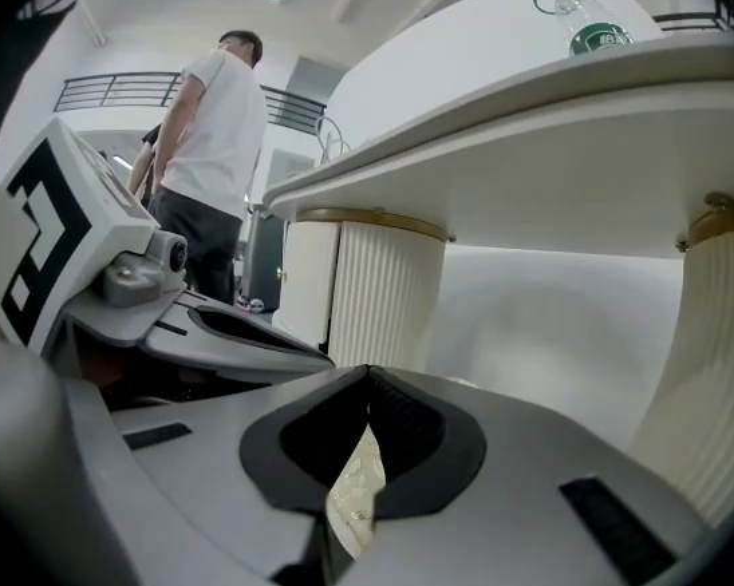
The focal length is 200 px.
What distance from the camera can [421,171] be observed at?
0.532 feet

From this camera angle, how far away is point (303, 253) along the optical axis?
36.3 cm

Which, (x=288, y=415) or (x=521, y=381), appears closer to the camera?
(x=288, y=415)

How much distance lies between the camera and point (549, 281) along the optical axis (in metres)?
0.432

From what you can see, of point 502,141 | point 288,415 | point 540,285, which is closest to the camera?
point 288,415

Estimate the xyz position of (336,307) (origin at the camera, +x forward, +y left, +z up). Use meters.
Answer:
(0.357, 0.053, -0.025)

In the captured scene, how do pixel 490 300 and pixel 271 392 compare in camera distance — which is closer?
pixel 271 392

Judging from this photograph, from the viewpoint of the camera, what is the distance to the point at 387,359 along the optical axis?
1.291 feet

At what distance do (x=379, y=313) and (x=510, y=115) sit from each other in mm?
340

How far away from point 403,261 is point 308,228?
0.188 meters

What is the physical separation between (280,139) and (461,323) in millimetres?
3227

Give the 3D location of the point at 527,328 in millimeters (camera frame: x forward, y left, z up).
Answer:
(494, -459, -115)

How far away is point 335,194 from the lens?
10.37 inches

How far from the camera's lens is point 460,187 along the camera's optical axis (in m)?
0.172

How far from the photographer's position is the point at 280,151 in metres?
2.363

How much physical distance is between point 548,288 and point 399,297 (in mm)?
434

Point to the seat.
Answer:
(356, 494)

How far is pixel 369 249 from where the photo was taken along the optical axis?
1.136ft
